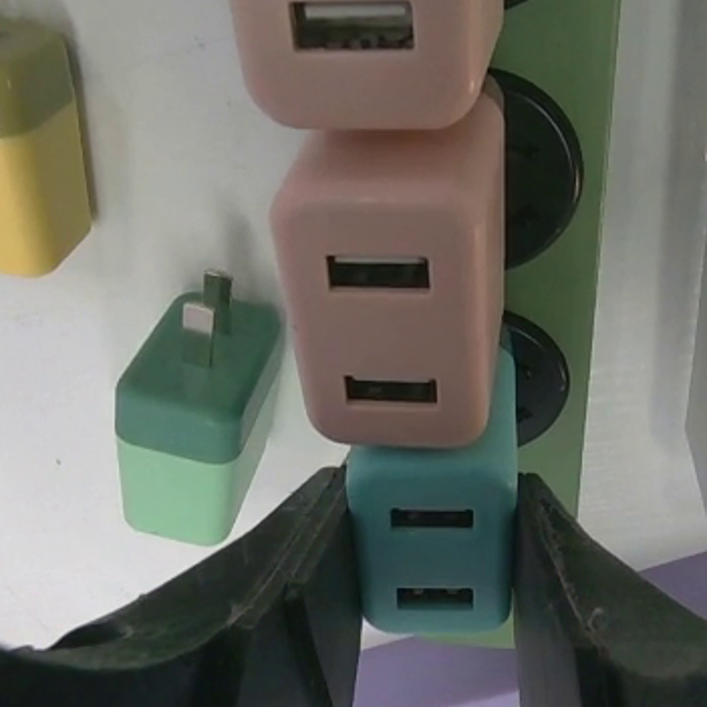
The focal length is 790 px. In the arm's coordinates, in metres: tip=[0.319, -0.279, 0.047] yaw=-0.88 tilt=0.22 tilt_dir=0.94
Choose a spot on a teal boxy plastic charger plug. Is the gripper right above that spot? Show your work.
Teal boxy plastic charger plug: at (430, 548)
Spot straight below the gripper: (455, 339)
Error right in the picture ≈ 0.003 m
Error up in the picture ≈ 0.029 m (measured in the arm's xy plane; from this camera angle, the point appears below the landing spot)
Picture right, in the arm's axes = (cos(yaw), sin(yaw)) = (cos(-0.88), sin(-0.88)) = (0.637, -0.771)
Picture up, in the arm's axes = (-sin(yaw), cos(yaw)) = (0.771, 0.637)
Move = error right × picture right + error up × picture up = 0.003 × (0.637, -0.771) + 0.029 × (0.771, 0.637) = (0.024, 0.016) m
Target = tip + move = (0.319, -0.279) + (0.024, 0.016) = (0.343, -0.263) m
Distance to move = √(0.024² + 0.016²) = 0.029 m
Lined up (within 0.02 m)? 0.029 ≥ 0.02, so no
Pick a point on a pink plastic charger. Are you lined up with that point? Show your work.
Pink plastic charger: at (389, 307)
Spot straight below the gripper: (455, 339)
Error right in the picture ≈ -0.002 m
Error up in the picture ≈ 0.056 m
Picture right, in the arm's axes = (cos(yaw), sin(yaw)) = (cos(-0.88), sin(-0.88)) = (0.637, -0.771)
Picture up, in the arm's axes = (-sin(yaw), cos(yaw)) = (0.771, 0.637)
Move = error right × picture right + error up × picture up = -0.002 × (0.637, -0.771) + 0.056 × (0.771, 0.637) = (0.042, 0.037) m
Target = tip + move = (0.319, -0.279) + (0.042, 0.037) = (0.361, -0.242) m
Distance to move = √(0.042² + 0.037²) = 0.056 m
Lined up (within 0.02 m)? 0.056 ≥ 0.02, so no
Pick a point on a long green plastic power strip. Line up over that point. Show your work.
Long green plastic power strip: at (573, 206)
Spot straight below the gripper: (455, 339)
Error right in the picture ≈ 0.022 m
Error up in the picture ≈ 0.048 m
Picture right, in the arm's axes = (cos(yaw), sin(yaw)) = (cos(-0.88), sin(-0.88)) = (0.637, -0.771)
Picture up, in the arm's axes = (-sin(yaw), cos(yaw)) = (0.771, 0.637)
Move = error right × picture right + error up × picture up = 0.022 × (0.637, -0.771) + 0.048 × (0.771, 0.637) = (0.051, 0.014) m
Target = tip + move = (0.319, -0.279) + (0.051, 0.014) = (0.370, -0.265) m
Distance to move = √(0.051² + 0.014²) = 0.053 m
Lined up before the move (within 0.02 m)? 0.053 ≥ 0.02, so no
